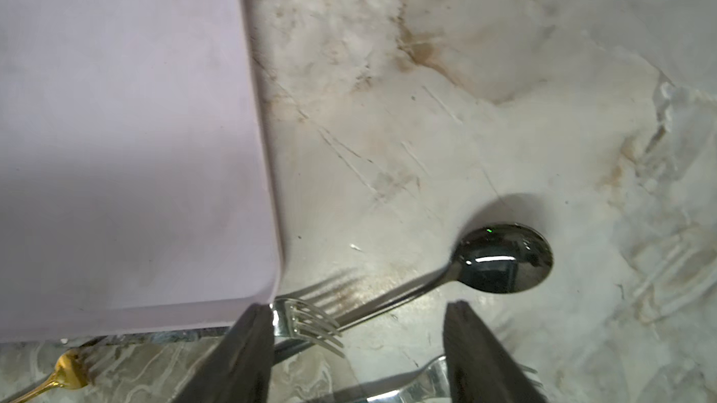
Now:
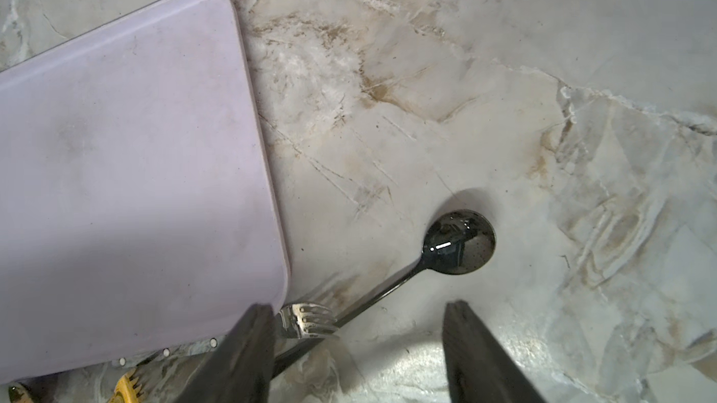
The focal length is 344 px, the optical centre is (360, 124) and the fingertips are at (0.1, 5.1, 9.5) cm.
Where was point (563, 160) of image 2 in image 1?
[644, 175]
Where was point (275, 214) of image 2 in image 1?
[267, 190]
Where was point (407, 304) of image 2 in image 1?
[425, 316]
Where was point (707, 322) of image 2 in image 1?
out of view
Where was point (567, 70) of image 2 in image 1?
[674, 62]
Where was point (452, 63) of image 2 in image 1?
[525, 28]
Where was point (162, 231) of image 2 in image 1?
[115, 192]
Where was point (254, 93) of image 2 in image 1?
[248, 28]
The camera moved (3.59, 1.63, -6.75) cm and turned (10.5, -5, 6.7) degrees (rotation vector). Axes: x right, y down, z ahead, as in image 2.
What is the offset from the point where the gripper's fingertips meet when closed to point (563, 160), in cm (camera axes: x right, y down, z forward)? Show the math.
Match in image 1: (644, 175)
Lens distortion: small
Without the rotation = (644, 175) rotated by (-10.5, 5, -6.7) degrees = (720, 209)
Parallax in x = 720 - 563 = 157 px
Pixels from centre = 720 - 360 = 360 px
Depth = (focal length * move right - pixels from centre * move ahead) / parallax = (344 * 3.59 - 360 * (-6.75)) / 157 = (1234.96 - (-2430)) / 157 = 3664.96 / 157 = 23.3 cm
Right of the camera = (x - centre x) * depth / focal length = (563 - 360) * 23.3 / 344 = 13.7 cm
Down from the camera = (y - centre y) * depth / focal length = (160 - 124) * 23.3 / 344 = 2.4 cm
Offset = (right, down, depth) - fingertips = (13.7, 2.4, 23.3) - (0.1, 5.1, 9.5) = (13.6, -2.7, 13.8) cm
Between the fingers? no
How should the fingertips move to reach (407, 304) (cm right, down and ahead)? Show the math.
Match in image 1: (425, 316)
Lens distortion: small
Without the rotation = (425, 316) rotated by (-10.5, 5, -6.7) degrees = (498, 403)
Parallax in y = 403 - 304 = 99 px
Pixels from centre = 403 - 124 = 279 px
Depth = (focal length * move down - pixels from centre * move ahead) / parallax = (344 * 1.63 - 279 * (-6.75)) / 99 = (560.72 - (-1883.25)) / 99 = 2443.97 / 99 = 24.7 cm
Right of the camera ~ 3.4 cm
Down from the camera ~ 12.0 cm
Offset = (right, down, depth) - fingertips = (3.4, 12.0, 24.7) - (0.1, 5.1, 9.5) = (3.3, 6.9, 15.2) cm
Between the fingers? no
